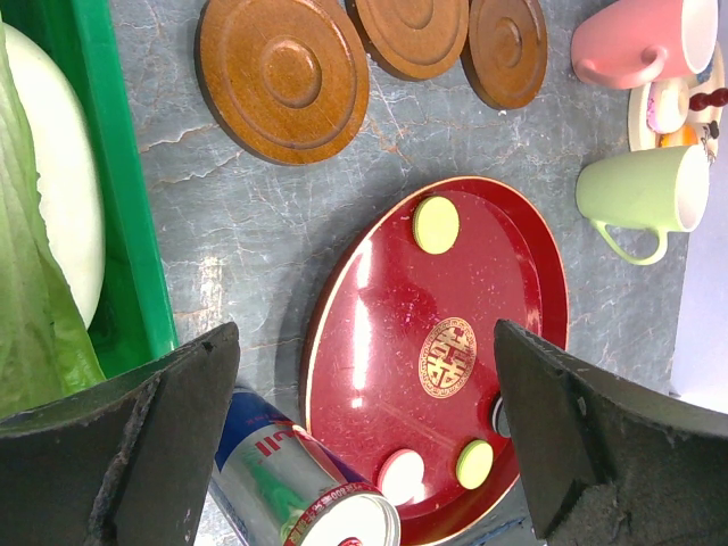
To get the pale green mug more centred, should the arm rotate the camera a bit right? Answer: yes
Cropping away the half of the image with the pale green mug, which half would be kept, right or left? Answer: left
